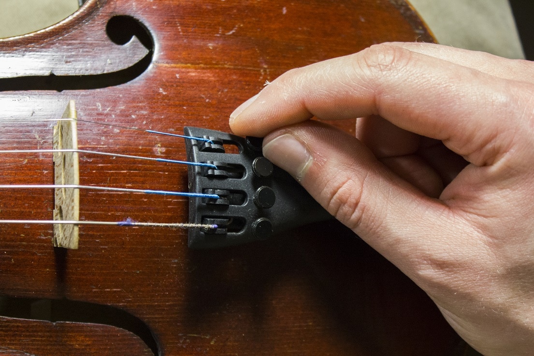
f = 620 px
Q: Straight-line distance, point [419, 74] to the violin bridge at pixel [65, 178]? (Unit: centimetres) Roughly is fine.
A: About 11 centimetres.
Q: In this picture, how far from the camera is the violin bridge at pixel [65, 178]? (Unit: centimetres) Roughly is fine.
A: About 18 centimetres.
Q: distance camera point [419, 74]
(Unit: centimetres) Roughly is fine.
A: About 17 centimetres.
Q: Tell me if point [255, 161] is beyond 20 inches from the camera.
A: No.
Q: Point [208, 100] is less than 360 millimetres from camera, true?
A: Yes.
